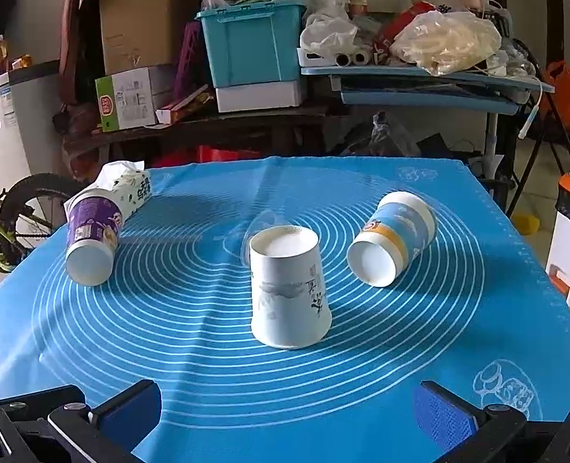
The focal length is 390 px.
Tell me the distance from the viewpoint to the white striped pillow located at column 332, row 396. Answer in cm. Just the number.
not in view
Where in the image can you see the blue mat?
column 273, row 398
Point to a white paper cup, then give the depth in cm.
column 290, row 287, 27.0 cm
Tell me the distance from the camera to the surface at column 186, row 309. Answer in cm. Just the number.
34.1
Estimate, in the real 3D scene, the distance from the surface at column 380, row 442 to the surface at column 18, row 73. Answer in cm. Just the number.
156.8
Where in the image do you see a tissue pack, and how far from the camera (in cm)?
column 128, row 186, 54.6 cm
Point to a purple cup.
column 93, row 239
